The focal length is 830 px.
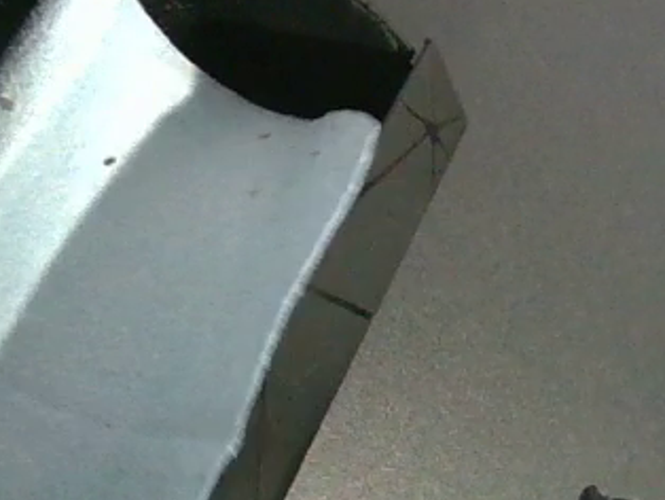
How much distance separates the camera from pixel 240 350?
0.099m

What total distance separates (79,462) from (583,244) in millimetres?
131

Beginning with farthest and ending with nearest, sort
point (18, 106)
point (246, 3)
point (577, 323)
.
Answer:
point (577, 323) → point (246, 3) → point (18, 106)

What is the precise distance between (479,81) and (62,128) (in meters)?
0.099

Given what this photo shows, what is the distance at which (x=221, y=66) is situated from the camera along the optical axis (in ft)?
0.411

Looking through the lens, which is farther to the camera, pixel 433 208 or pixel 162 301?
pixel 433 208

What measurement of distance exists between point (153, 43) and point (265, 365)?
0.171 ft

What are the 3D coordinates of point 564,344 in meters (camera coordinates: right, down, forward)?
(0.050, 0.020, 0.182)

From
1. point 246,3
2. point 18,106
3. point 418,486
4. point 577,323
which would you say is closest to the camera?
point 18,106

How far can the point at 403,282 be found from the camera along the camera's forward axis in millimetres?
158

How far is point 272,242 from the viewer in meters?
0.104

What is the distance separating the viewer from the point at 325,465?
14.2cm

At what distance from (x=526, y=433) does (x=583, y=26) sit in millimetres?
97

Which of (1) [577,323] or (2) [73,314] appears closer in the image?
(2) [73,314]

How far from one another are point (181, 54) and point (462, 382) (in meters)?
0.083

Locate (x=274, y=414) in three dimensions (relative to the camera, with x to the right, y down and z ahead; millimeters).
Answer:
(-7, 20, 99)

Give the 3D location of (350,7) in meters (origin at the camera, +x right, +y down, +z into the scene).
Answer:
(0.002, -0.034, 0.116)

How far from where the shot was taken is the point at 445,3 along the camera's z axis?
174mm

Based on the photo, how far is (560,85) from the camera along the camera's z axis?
193 millimetres

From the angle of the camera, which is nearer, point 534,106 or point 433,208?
point 433,208

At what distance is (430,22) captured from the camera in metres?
0.171

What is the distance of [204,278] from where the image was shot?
105 millimetres

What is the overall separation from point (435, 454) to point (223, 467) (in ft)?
0.235
